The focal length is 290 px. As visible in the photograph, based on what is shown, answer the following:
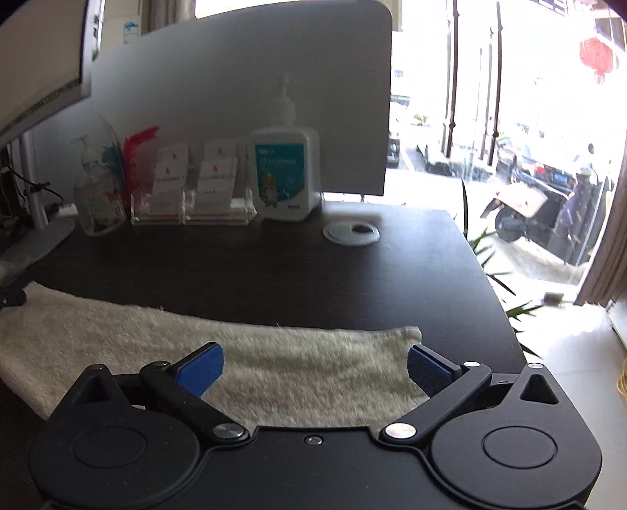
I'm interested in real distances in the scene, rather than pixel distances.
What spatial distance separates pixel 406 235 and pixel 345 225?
76mm

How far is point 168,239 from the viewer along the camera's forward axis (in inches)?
13.41

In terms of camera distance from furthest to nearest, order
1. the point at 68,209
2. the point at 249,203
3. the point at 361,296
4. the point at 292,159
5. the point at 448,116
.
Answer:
the point at 448,116 → the point at 68,209 → the point at 249,203 → the point at 292,159 → the point at 361,296

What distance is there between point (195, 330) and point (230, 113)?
1.016 feet

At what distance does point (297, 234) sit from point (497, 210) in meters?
2.59

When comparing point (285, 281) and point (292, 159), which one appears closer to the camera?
point (285, 281)

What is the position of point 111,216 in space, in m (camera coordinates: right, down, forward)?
(-0.318, -0.091, 0.373)

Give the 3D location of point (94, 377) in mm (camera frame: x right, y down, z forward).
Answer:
(-70, 32, 69)

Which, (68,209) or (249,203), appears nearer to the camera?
(249,203)

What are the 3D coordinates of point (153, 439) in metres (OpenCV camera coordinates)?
(-0.034, 0.035, 0.048)

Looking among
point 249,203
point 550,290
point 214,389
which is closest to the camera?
point 214,389

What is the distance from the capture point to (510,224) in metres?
2.12

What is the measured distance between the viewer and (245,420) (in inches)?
5.66

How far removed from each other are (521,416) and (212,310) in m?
0.22

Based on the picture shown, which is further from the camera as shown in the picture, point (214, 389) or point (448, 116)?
point (448, 116)

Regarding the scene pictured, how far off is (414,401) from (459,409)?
3.80 inches

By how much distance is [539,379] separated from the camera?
0.227 ft

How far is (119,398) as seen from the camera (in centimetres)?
6.1

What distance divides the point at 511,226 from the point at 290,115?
8.183 feet

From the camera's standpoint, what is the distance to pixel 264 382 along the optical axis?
167 mm

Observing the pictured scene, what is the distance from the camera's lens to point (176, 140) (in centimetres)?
38.7

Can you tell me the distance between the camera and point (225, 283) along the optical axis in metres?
0.26

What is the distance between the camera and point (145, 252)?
0.31 meters
